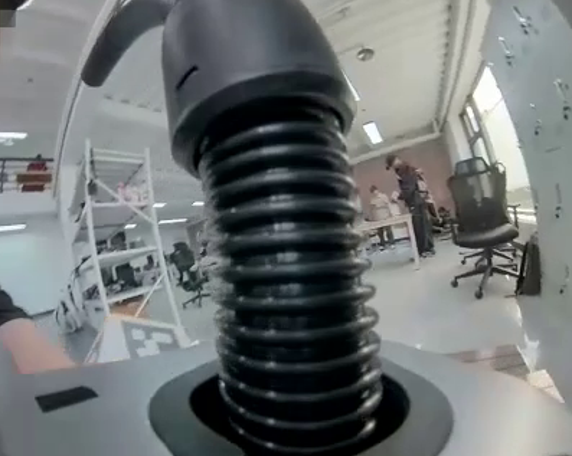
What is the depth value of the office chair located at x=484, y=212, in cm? The camera is 152.6 centimeters from the office chair located at x=484, y=212.
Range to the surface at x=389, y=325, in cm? It's about 141.1 centimeters away.
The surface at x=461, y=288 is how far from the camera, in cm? Depth: 155.0 centimeters.
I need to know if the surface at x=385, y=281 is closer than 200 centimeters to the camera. no
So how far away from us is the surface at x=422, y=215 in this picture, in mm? 3033 millimeters.
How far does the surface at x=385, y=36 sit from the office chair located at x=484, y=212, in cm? I get 229.3 centimeters.
